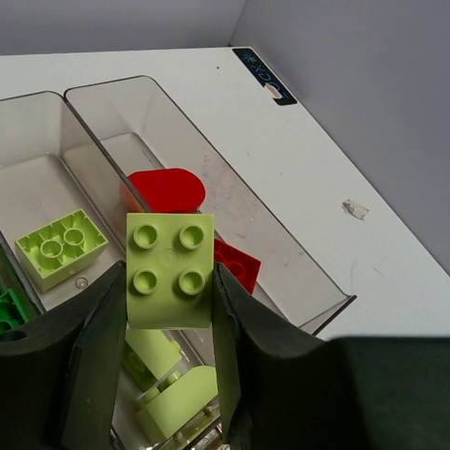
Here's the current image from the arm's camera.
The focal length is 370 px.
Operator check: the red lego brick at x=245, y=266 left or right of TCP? Right.
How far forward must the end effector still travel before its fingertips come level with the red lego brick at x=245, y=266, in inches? About 2.6 inches.
